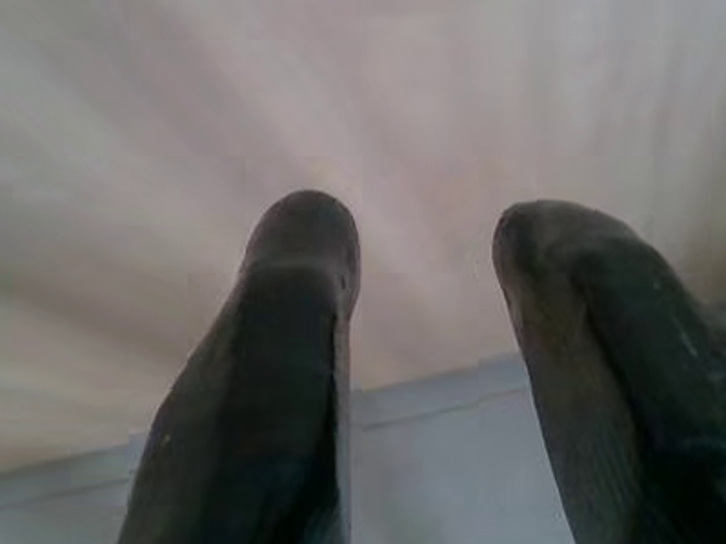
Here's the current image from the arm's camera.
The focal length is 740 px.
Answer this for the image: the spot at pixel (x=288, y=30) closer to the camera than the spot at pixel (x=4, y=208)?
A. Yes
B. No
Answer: A
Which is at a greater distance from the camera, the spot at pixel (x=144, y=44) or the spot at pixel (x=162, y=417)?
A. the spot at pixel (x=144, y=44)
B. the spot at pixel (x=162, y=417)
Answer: A
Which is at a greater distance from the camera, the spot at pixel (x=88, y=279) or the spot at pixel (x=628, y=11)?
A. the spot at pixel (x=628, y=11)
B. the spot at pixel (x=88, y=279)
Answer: B
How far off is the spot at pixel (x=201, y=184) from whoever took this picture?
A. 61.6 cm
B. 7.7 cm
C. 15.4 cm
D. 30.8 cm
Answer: D
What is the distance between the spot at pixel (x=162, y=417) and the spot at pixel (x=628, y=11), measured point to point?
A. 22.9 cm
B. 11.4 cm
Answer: A
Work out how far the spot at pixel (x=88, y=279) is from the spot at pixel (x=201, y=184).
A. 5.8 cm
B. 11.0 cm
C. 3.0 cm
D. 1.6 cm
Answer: B
